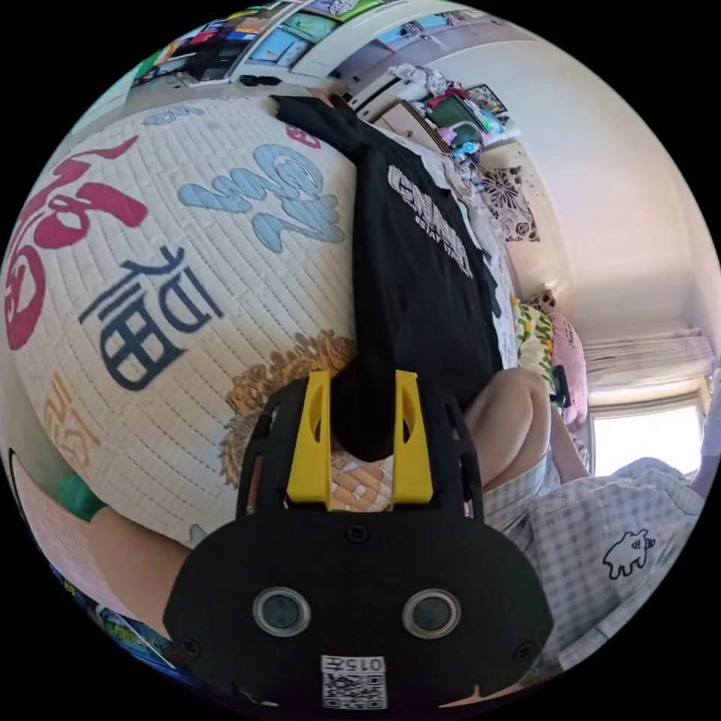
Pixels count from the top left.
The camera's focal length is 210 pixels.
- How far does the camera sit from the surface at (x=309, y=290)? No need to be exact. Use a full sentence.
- From where the picture was taken, the surface at (x=309, y=290) is about 8 inches away.
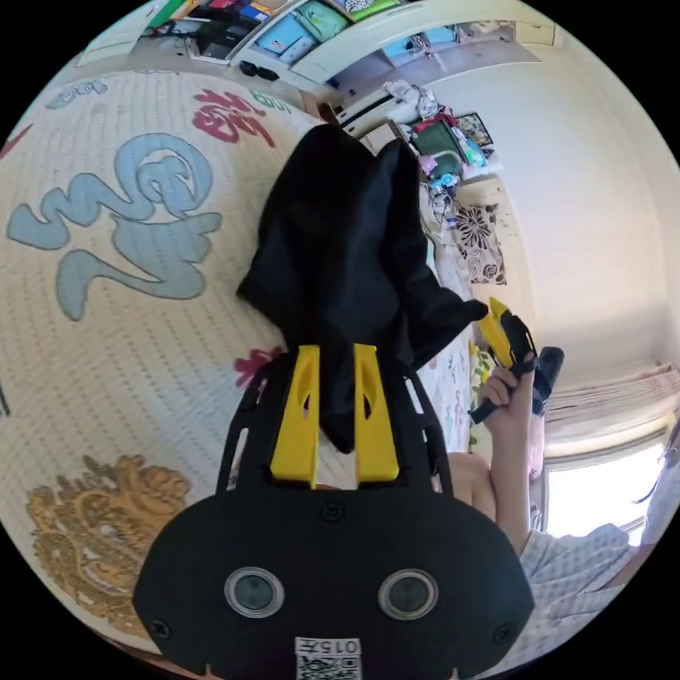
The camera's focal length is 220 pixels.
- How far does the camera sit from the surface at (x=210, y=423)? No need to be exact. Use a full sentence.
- From where the picture was taken, the surface at (x=210, y=423) is about 5 inches away.
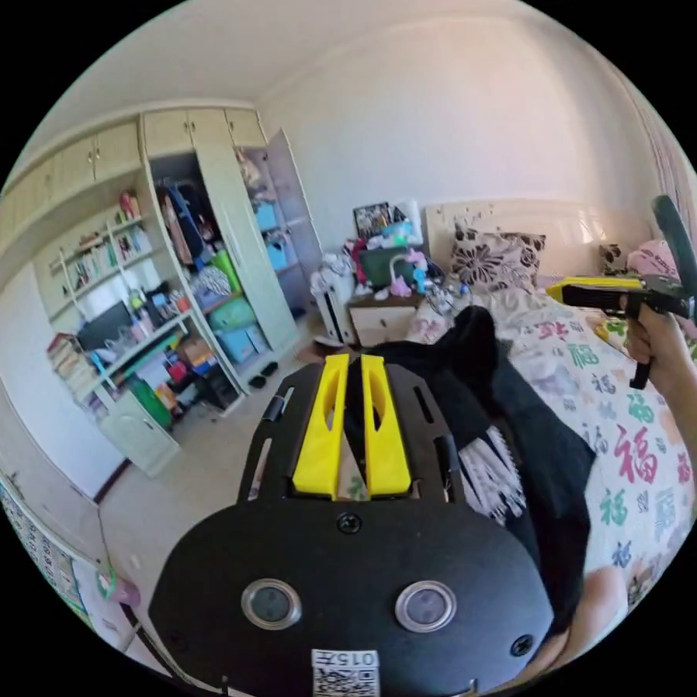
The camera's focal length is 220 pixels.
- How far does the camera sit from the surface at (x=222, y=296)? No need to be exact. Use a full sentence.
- From where the picture was taken, the surface at (x=222, y=296) is about 72 inches away.
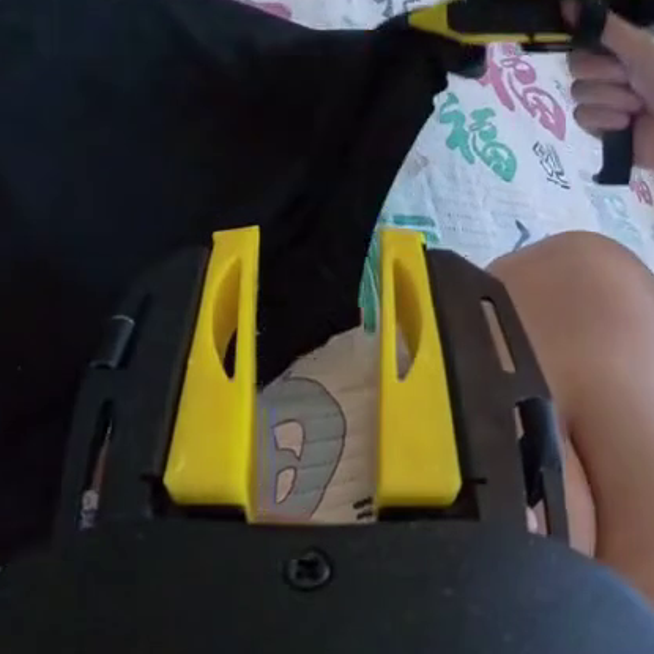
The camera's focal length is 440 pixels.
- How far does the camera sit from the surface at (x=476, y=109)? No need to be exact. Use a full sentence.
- From where the picture was taken, the surface at (x=476, y=109) is about 20 inches away.
